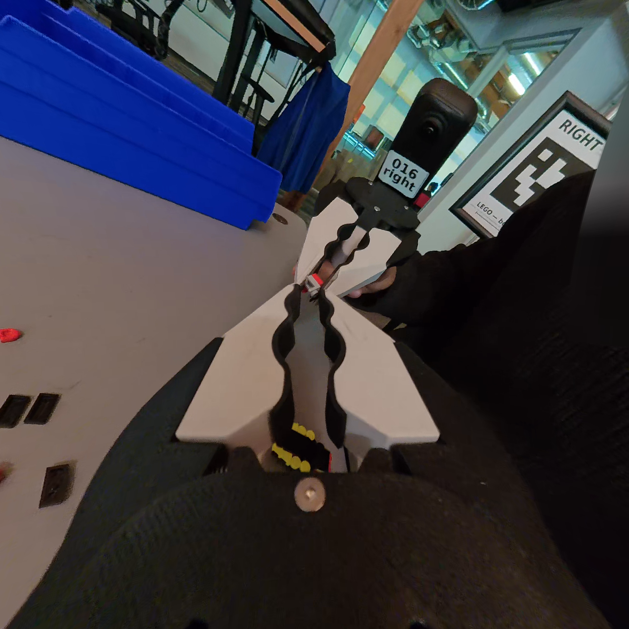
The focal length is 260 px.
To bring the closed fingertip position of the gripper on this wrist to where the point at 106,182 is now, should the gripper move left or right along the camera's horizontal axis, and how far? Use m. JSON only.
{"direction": "left", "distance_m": 0.233}

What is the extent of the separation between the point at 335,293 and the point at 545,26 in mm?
3989

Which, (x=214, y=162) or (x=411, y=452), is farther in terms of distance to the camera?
(x=214, y=162)

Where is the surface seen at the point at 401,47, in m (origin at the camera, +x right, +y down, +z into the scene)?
(1.628, -5.018, 4.957)

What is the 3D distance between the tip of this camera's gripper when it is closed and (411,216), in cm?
14.1

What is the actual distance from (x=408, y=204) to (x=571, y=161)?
2.161 feet

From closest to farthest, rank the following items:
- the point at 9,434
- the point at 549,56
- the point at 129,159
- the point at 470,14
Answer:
the point at 9,434 → the point at 129,159 → the point at 549,56 → the point at 470,14

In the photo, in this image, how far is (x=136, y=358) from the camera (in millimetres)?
185

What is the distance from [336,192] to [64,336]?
0.219m

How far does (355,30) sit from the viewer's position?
4.825 meters

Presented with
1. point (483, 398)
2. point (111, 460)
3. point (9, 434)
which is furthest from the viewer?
point (483, 398)

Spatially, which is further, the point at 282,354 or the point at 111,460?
the point at 282,354

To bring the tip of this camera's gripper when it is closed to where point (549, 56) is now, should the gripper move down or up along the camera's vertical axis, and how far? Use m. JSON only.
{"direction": "up", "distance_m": 2.625}

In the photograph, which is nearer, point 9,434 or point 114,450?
point 114,450

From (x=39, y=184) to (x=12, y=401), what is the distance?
8.55 inches

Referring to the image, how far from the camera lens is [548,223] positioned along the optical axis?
0.753 feet

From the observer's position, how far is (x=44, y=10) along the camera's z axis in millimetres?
315

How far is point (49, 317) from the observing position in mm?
171

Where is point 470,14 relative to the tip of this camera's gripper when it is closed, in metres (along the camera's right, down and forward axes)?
(1.775, -3.396, 2.848)

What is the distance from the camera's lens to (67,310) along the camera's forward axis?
0.181 meters

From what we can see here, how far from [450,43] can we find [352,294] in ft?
20.477

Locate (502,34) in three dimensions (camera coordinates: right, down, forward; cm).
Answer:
(206.2, -306.4, 289.2)

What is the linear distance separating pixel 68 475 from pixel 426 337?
0.341 m

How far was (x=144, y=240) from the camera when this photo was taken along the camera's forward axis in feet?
0.879

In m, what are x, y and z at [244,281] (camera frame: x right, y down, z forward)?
(-0.084, -0.039, 0.317)

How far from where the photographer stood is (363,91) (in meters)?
2.225

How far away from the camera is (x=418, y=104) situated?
0.613 feet
